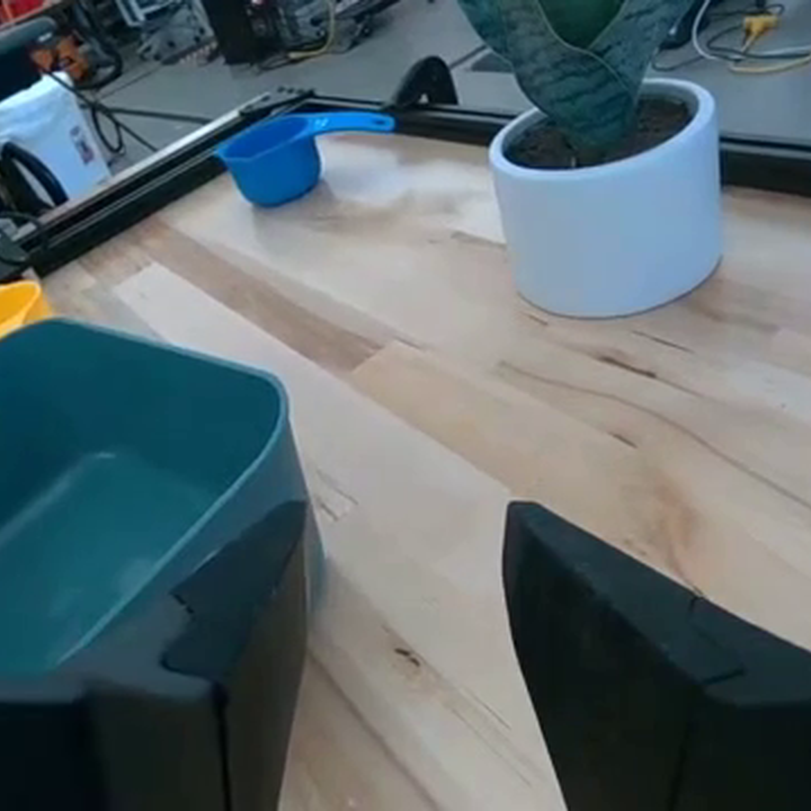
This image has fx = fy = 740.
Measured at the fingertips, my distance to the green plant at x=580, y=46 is 25.7 cm.
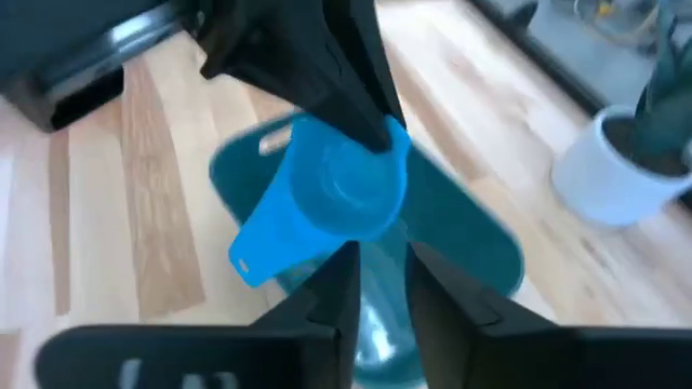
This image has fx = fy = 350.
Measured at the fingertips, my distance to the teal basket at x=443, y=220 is 18.8 cm.
